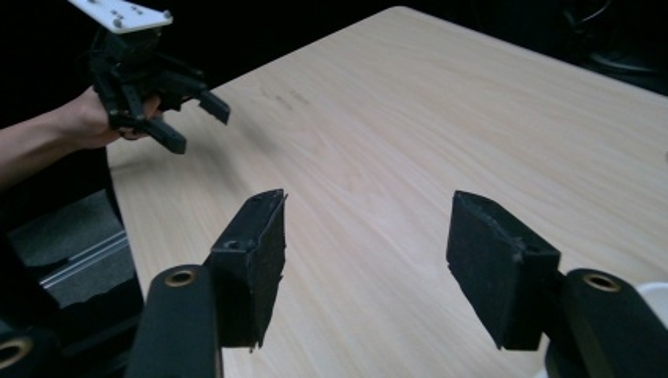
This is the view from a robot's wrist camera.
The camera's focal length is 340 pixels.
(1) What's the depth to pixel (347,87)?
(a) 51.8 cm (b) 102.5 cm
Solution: (a) 51.8 cm
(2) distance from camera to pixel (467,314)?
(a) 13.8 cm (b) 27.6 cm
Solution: (b) 27.6 cm
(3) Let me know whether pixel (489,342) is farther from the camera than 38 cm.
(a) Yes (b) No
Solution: (b) No
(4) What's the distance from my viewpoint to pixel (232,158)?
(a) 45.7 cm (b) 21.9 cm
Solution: (a) 45.7 cm
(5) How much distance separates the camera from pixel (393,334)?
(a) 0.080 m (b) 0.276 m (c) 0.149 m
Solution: (b) 0.276 m
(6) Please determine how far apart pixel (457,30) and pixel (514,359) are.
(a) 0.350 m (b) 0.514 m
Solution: (b) 0.514 m
